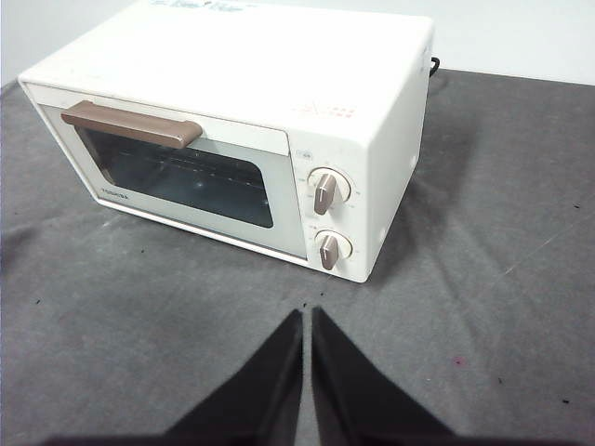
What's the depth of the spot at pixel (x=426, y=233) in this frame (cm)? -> Roughly 49 centimeters
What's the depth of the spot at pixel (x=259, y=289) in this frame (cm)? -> Roughly 46 centimeters
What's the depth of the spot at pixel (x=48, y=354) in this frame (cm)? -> Roughly 42 centimeters
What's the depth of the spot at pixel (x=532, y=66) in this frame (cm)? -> Roughly 67 centimeters
